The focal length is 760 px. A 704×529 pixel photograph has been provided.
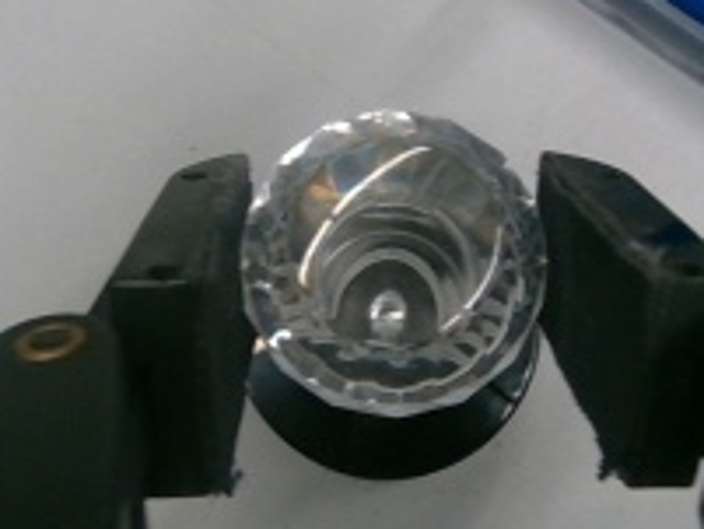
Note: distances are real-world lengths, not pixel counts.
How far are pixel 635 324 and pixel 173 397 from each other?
51 millimetres

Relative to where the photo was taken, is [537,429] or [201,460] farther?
[537,429]

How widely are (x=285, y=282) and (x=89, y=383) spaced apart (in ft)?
0.098

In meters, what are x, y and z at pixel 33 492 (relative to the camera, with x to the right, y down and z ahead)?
(-0.025, 0.018, 0.059)

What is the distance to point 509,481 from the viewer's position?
0.147m

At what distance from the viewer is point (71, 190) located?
16.0 centimetres

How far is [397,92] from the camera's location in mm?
164

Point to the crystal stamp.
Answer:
(394,282)

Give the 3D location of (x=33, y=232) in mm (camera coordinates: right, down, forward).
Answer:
(-66, -7, 159)

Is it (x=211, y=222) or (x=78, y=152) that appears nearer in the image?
(x=211, y=222)

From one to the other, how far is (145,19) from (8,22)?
0.031m

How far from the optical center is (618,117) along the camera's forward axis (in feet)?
0.535

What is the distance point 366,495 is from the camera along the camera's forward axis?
5.78 inches

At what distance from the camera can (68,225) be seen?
0.521ft

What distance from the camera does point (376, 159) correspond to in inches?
3.80

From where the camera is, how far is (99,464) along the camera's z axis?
2.42 inches

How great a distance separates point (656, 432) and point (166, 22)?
134 millimetres

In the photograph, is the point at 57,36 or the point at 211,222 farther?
the point at 57,36
